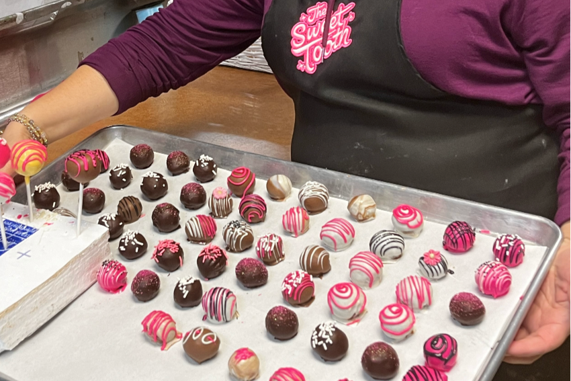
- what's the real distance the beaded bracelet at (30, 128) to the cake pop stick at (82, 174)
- 218 millimetres
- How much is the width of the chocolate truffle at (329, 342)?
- 34 millimetres
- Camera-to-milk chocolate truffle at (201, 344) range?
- 882 millimetres
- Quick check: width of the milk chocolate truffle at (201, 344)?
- 36 millimetres
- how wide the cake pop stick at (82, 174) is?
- 35 millimetres
